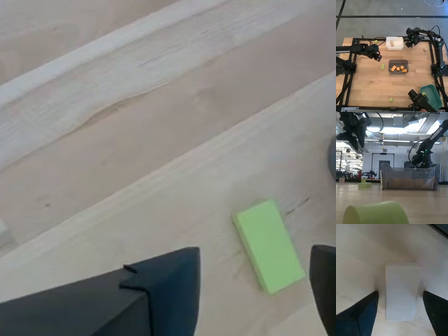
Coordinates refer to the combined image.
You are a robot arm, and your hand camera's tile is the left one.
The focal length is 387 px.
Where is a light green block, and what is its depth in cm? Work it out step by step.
Location: (267, 245)
Endpoints: (252, 207), (285, 286)
Size in the image = √((285 − 252)² + (286 − 207)²) = 86 px
Real size ≈ 6.1 cm
Depth = focal length × real size / size in the image = 387 × 6.1 / 86 = 27.4 cm
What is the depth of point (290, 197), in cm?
28.5
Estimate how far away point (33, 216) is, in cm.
24.5
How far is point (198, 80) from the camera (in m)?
0.27
